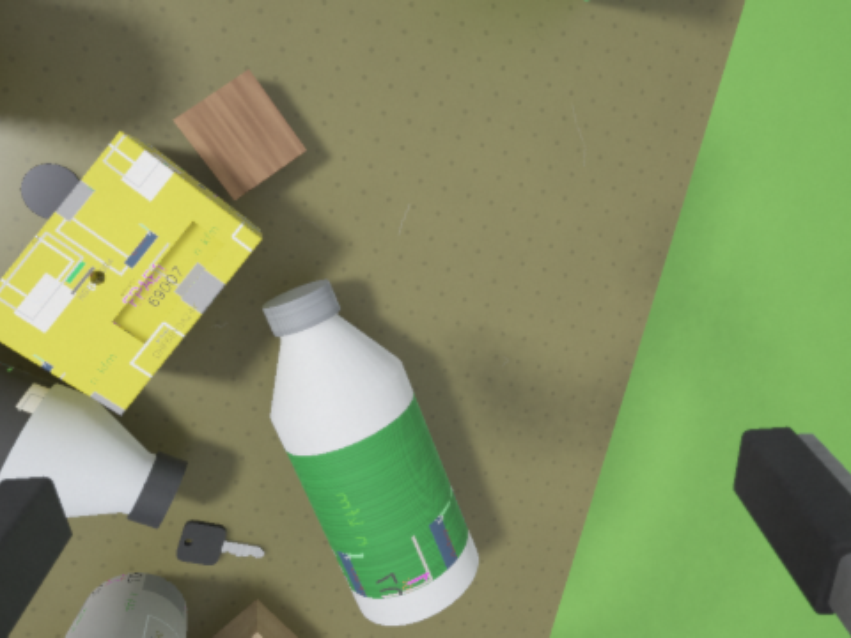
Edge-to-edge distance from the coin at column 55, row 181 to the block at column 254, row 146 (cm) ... 4.7
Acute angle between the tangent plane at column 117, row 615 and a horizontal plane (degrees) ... 86
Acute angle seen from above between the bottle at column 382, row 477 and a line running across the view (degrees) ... 69
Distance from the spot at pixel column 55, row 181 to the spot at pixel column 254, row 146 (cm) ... 8.4
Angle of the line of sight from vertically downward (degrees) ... 17
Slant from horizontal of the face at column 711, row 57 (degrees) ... 0
